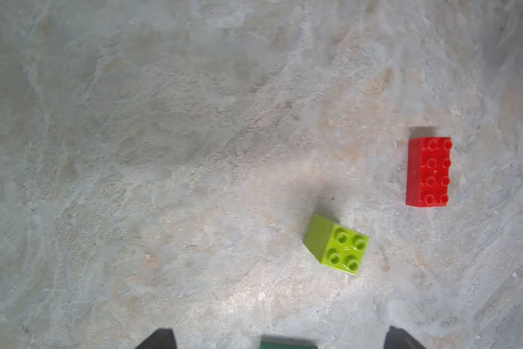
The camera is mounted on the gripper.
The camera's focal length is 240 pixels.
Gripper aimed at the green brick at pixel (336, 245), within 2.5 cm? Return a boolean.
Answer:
False
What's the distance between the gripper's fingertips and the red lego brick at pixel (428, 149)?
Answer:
My estimate: 0.213 m.
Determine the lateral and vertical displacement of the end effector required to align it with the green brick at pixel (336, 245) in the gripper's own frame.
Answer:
Shift 0.042 m to the right and 0.020 m down.
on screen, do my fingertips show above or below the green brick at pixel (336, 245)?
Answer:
The fingertips appear below the green brick at pixel (336, 245) in the image.
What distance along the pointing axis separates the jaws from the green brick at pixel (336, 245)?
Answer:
0.084 m or so.
